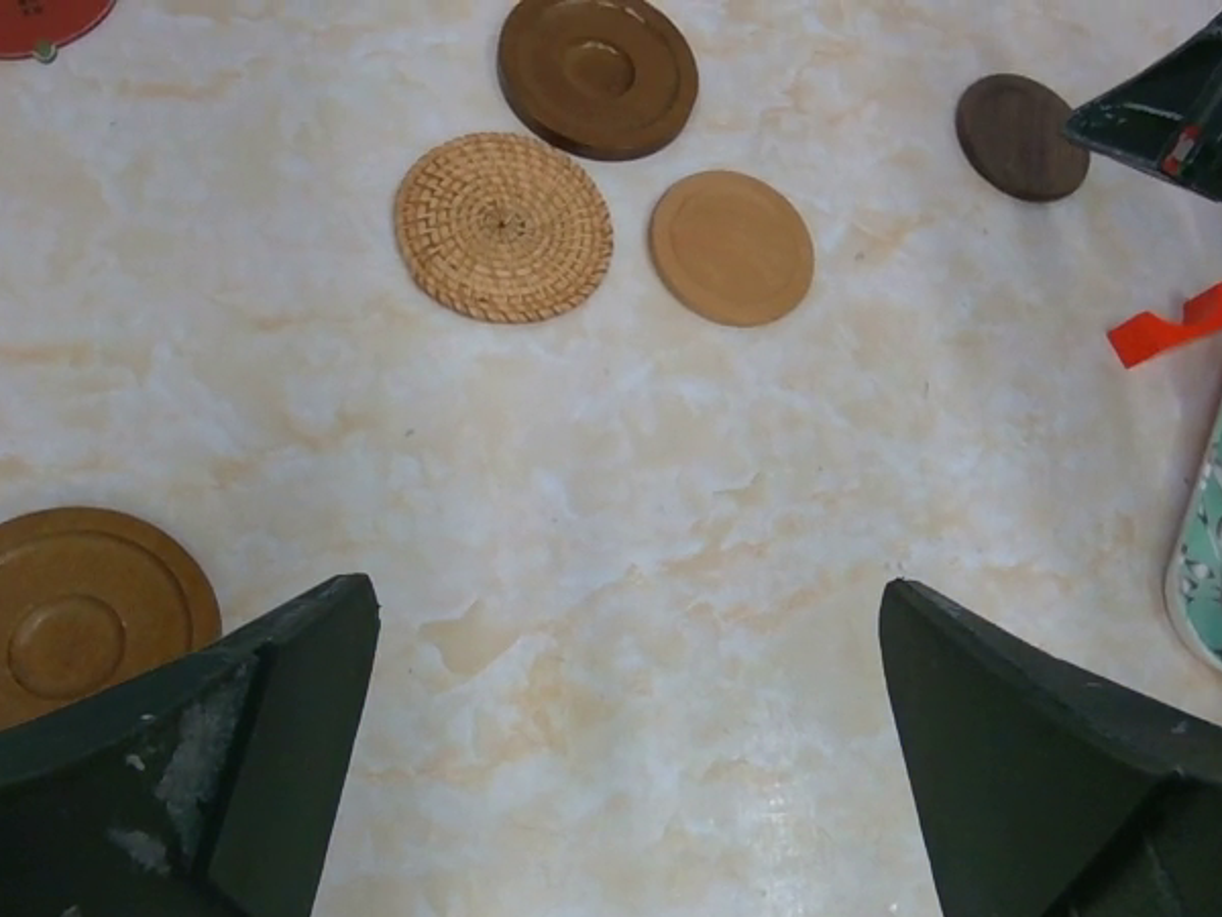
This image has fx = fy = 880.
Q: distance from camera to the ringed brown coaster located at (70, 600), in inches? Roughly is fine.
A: 13 in
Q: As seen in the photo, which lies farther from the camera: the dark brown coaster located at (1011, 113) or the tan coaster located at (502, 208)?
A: The dark brown coaster
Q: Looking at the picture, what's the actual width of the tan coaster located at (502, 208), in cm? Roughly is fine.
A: 11 cm
